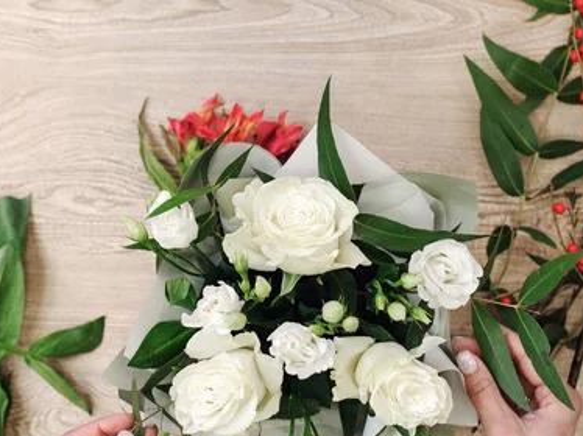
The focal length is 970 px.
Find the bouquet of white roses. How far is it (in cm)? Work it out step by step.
Pixel: (312, 313)
Edges: (153, 299), (546, 341)
Span in pixels = sqrt((546 - 153)^2 + (341 - 299)^2) = 395 px
Actual span: about 28.1 cm
Distance = focal length * actual span / span in pixels = 970 * 28.1 / 395 = 69.0 cm
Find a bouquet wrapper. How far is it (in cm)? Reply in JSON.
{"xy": [378, 201], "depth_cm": 72.4}
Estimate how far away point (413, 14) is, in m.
0.941
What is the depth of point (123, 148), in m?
0.944
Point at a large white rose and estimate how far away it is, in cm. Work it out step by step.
Pixel: (295, 228)
Edges: (236, 215), (353, 234)
Span in pixels = sqrt((353 - 236)^2 + (234 - 215)^2) = 119 px
Actual span: about 7.8 cm
Distance = focal length * actual span / span in pixels = 970 * 7.8 / 119 = 63.6 cm
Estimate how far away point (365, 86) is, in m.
0.940
